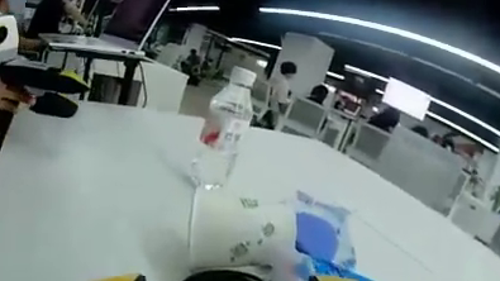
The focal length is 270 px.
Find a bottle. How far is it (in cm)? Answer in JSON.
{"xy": [227, 123], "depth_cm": 34.9}
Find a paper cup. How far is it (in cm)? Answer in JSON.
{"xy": [236, 231], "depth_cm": 20.5}
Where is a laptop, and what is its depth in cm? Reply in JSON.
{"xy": [142, 5], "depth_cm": 69.4}
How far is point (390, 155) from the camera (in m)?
1.273
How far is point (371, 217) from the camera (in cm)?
50.7
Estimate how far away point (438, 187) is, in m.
1.018
